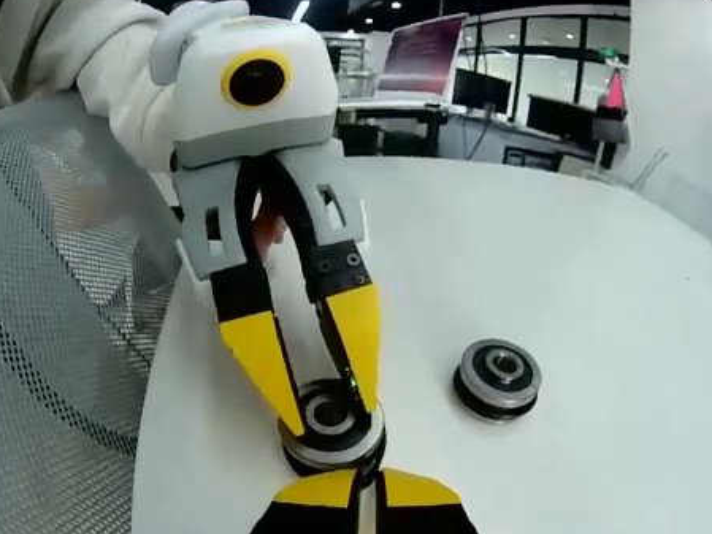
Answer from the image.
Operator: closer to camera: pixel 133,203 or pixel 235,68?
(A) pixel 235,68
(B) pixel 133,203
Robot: A
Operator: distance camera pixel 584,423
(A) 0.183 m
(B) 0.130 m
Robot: B
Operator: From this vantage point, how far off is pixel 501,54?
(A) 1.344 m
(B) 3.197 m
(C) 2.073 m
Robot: B
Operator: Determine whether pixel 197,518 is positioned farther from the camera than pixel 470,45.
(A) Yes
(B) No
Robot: B
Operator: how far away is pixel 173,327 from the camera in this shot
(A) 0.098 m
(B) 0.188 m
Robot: B
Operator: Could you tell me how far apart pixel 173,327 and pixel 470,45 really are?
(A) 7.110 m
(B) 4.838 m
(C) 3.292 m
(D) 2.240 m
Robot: B
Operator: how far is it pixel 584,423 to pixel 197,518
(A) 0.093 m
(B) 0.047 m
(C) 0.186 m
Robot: C
